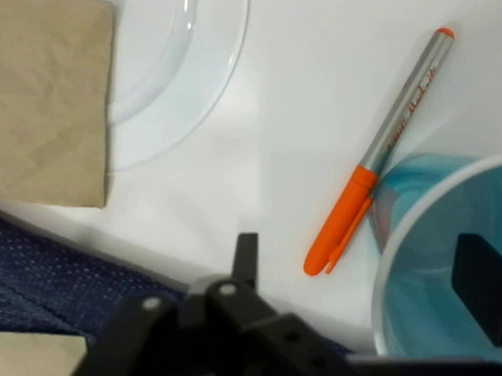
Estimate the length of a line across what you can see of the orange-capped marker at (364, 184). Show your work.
True size ≈ 14.1 cm
Opposite edges: (312, 275), (452, 31)
Apparent size = √((452 - 312)² + (275 - 31)²) = 281 px
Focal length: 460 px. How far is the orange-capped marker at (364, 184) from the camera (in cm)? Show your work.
Distance = focal length · true size / apparent size = 460 · 14.1 / 281 = 23.1 cm
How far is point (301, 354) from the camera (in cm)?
8.8
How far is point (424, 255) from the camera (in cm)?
25.4
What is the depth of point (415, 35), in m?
0.225
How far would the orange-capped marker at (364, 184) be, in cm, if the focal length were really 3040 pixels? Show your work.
Distance = focal length · true size / apparent size = 3040 · 14.1 / 281 = 152.5 cm
